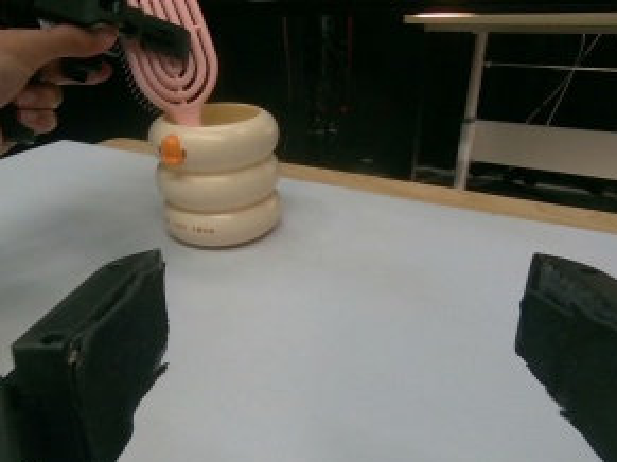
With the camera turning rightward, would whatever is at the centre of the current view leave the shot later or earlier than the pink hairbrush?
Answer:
later
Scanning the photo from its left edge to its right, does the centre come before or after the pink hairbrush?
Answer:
after
